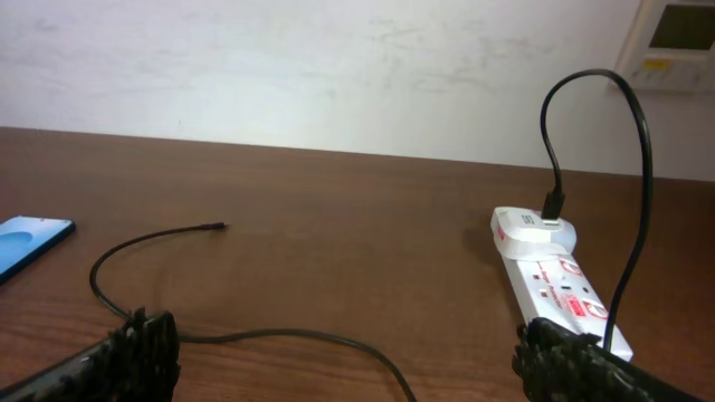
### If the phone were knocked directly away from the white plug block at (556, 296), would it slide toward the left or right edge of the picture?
left

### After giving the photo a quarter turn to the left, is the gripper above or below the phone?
above

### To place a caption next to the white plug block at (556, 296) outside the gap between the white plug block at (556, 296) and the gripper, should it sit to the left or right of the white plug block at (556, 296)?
right

